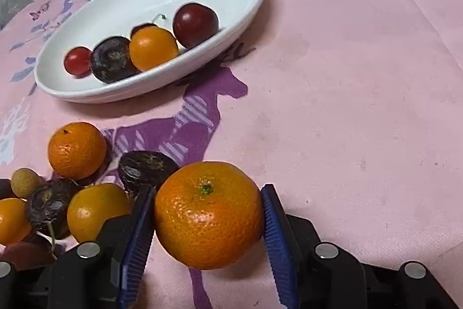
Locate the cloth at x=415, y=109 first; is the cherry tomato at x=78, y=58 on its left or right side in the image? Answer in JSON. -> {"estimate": "left"}
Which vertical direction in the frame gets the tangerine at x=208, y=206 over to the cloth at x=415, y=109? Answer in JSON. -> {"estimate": "up"}
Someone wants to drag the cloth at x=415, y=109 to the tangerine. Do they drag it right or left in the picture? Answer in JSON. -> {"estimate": "left"}
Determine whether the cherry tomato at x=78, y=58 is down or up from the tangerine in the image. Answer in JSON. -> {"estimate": "up"}
